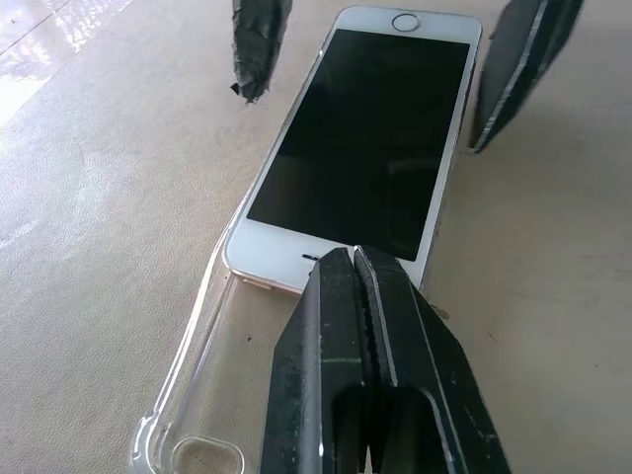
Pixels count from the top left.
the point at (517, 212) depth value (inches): 4.3
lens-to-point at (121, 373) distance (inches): 3.6
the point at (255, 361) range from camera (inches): 3.7
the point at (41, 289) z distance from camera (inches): 4.1
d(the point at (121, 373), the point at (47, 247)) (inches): 1.9
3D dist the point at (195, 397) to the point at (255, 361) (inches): 0.6
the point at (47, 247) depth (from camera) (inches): 4.4
